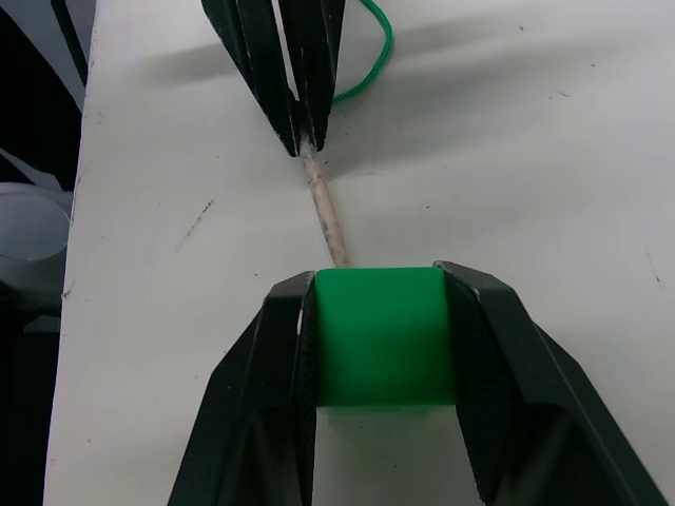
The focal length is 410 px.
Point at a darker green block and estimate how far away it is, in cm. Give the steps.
Location: (383, 334)
Edge pixels: (383, 267), (386, 405)
Apparent size = sqrt((386 - 383)^2 + (405 - 267)^2) = 138 px
True size ≈ 2.8 cm
Distance from the camera = focal length * true size / apparent size = 410 * 2.8 / 138 = 8.3 cm
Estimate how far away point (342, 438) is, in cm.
9.7
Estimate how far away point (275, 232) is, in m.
0.127
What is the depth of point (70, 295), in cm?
12.6
